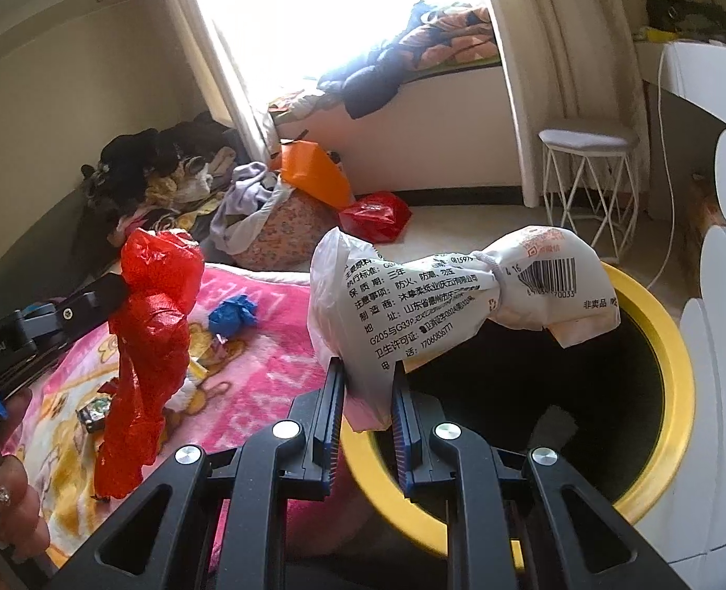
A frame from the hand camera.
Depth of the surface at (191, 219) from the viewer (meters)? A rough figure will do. 1.57 meters
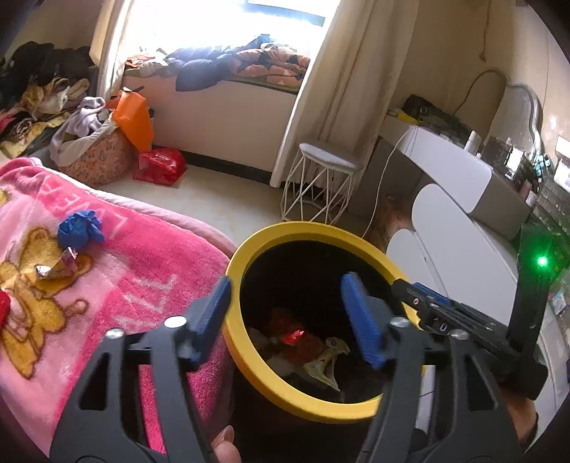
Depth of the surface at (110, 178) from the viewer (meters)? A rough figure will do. 1.02 meters
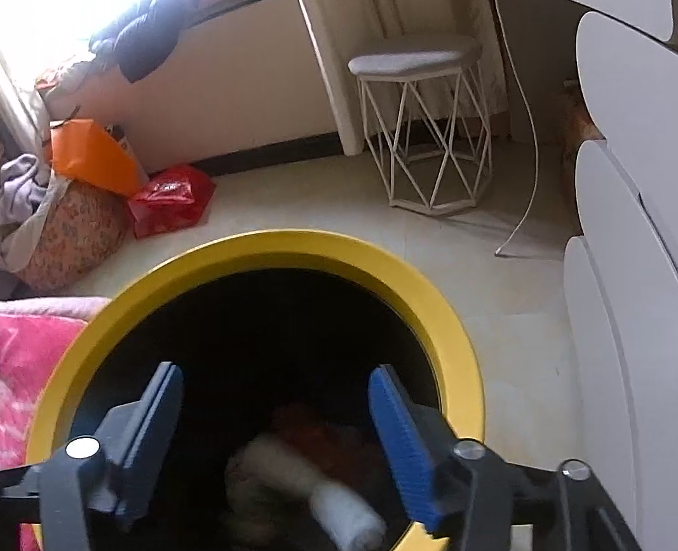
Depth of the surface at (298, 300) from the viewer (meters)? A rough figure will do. 0.28 meters
